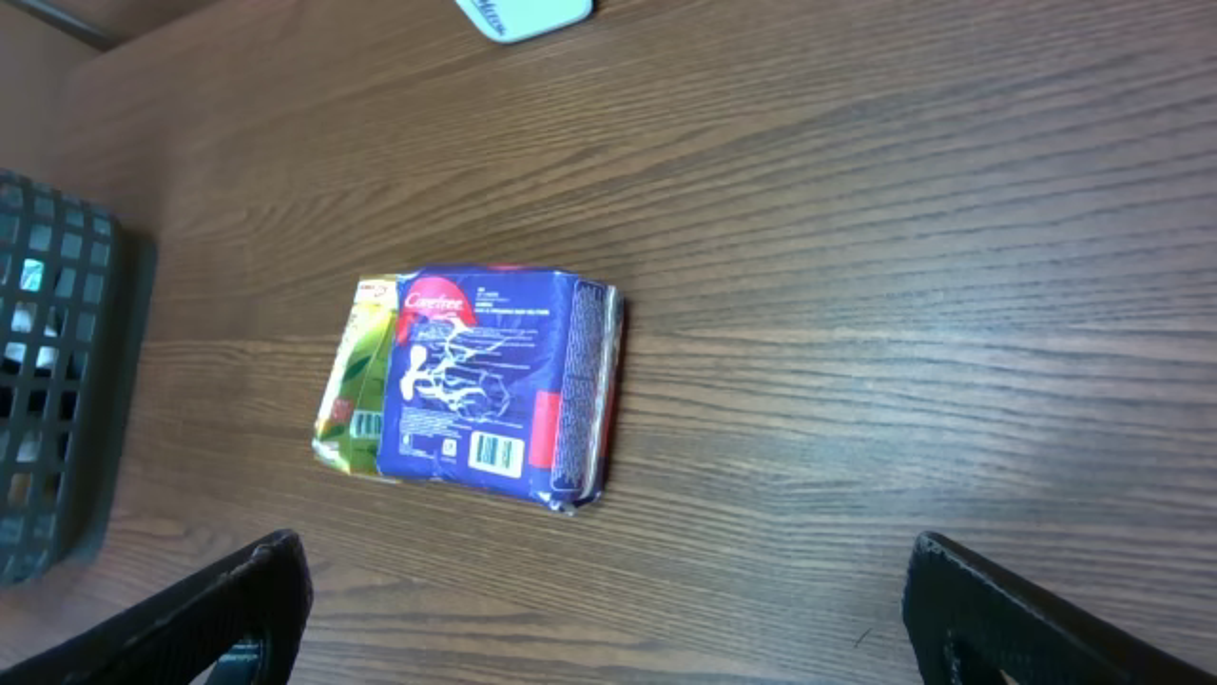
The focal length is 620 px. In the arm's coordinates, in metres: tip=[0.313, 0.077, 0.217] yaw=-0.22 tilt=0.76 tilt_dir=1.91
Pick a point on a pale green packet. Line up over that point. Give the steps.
Pale green packet: pixel (348, 427)
Going straight down, the gripper lands at: (817, 495)
Error right in the image ~ -0.262 m
Error up in the image ~ 0.035 m
Image right, in the arm's axes = (cos(yaw), sin(yaw)) = (cos(-0.22), sin(-0.22)) = (0.976, -0.218)
Image up, in the arm's axes = (-sin(yaw), cos(yaw)) = (0.218, 0.976)
Move = error right * image right + error up * image up = -0.262 * (0.976, -0.218) + 0.035 * (0.218, 0.976) = (-0.248, 0.091) m
Target = tip + move = (0.313, 0.077) + (-0.248, 0.091) = (0.065, 0.168) m
Distance to move = sqrt((-0.248)**2 + 0.091**2) = 0.264 m
Lined up before the move (within 0.02 m)? 0.264 >= 0.02, so no
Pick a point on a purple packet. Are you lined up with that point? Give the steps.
Purple packet: pixel (508, 332)
Going straight down, the gripper lands at: (817, 495)
Error right in the image ~ -0.143 m
Error up in the image ~ 0.082 m
Image right, in the arm's axes = (cos(yaw), sin(yaw)) = (cos(-0.22), sin(-0.22)) = (0.976, -0.218)
Image up, in the arm's axes = (-sin(yaw), cos(yaw)) = (0.218, 0.976)
Move = error right * image right + error up * image up = -0.143 * (0.976, -0.218) + 0.082 * (0.218, 0.976) = (-0.122, 0.111) m
Target = tip + move = (0.313, 0.077) + (-0.122, 0.111) = (0.191, 0.188) m
Distance to move = sqrt((-0.122)**2 + 0.111**2) = 0.165 m
Lined up (within 0.02 m)? 0.165 >= 0.02, so no
